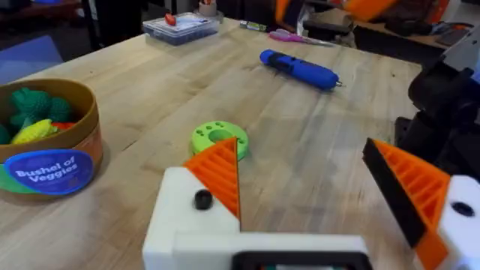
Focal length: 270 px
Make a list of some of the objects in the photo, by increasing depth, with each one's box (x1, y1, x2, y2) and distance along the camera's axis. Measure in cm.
- yellow toy corn: [11, 119, 58, 144], 27.0 cm
- toy vegetable basket: [0, 79, 103, 199], 29.5 cm
- green toy vegetable: [11, 87, 51, 118], 32.5 cm
- green toy vegetable: [10, 112, 42, 130], 33.0 cm
- green toy vegetable: [46, 98, 71, 122], 34.3 cm
- green ring: [191, 121, 249, 160], 42.2 cm
- blue electric screwdriver: [260, 50, 343, 89], 61.0 cm
- clear plastic box: [142, 13, 219, 46], 78.2 cm
- pink scissors: [269, 28, 334, 46], 89.0 cm

